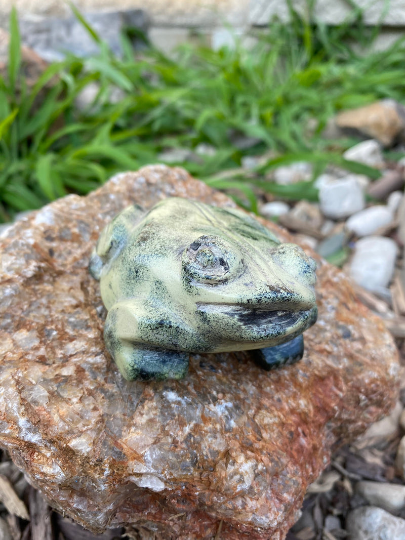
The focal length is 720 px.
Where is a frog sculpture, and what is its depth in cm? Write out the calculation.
Location: (199, 288)
Endpoints: (94, 277), (314, 299)
Apparent size = sqrt((314 - 94)**2 + (299 - 277)**2) = 221 px
Real size ~ 8.6 cm
Depth = focal length * real size / apparent size = 720 * 8.6 / 221 = 28.0 cm
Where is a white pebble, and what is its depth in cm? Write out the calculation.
Location: (373, 262)
Endpoints: (366, 288), (381, 236)
Apparent size = sqrt((381 - 366)**2 + (288 - 236)**2) = 54 px
Real size ~ 3.3 cm
Depth = focal length * real size / apparent size = 720 * 3.3 / 54 = 44.0 cm
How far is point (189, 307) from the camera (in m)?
0.27
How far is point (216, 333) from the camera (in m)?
0.27
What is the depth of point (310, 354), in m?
0.33
